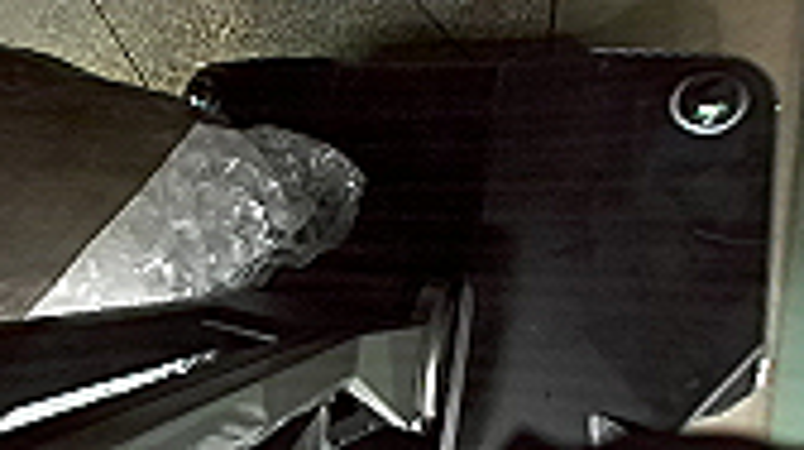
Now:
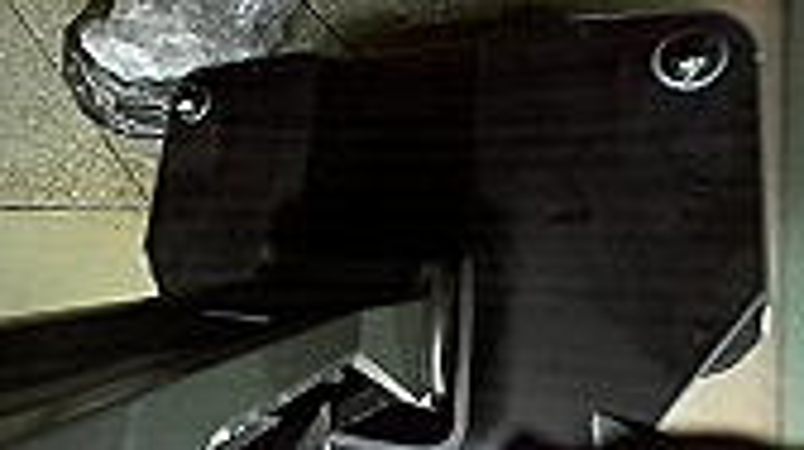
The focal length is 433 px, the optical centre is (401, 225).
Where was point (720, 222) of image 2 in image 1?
[724, 271]
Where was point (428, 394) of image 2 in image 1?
[418, 418]
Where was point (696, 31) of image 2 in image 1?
[717, 76]
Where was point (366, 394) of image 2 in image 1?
[356, 418]
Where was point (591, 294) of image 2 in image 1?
[588, 330]
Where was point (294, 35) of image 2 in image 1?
[314, 34]
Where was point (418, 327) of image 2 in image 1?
[414, 352]
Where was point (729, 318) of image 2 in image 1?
[725, 368]
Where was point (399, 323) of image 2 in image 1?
[396, 347]
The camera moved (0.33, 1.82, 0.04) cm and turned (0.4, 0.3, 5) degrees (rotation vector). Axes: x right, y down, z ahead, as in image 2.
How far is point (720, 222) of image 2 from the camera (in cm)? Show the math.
Same point in image 1: (724, 271)
Lens distortion: small
Corrected for the turn = (724, 271) rotated by (-0.4, -0.3, -5) degrees = (724, 246)
Disparity in y = 246 - 222 = 24 px
Pixels from centre = 246 - 225 = 21 px
Depth = (focal length · move down - pixels from centre · move ahead) / disparity = (433 · 1.82 - 21 · 0.04) / 24 = (788.06 - 0.84) / 24 = 787.22 / 24 = 32.8 cm
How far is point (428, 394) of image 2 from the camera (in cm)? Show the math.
Same point in image 1: (418, 418)
Lens distortion: small
Corrected for the turn = (418, 418) rotated by (-0.4, -0.3, -5) degrees = (433, 419)
Disparity in y = 419 - 394 = 25 px
Pixels from centre = 419 - 225 = 194 px
Depth = (focal length · move down - pixels from centre · move ahead) / disparity = (433 · 1.82 - 194 · 0.04) / 25 = (788.06 - 7.76) / 25 = 780.3 / 25 = 31.2 cm
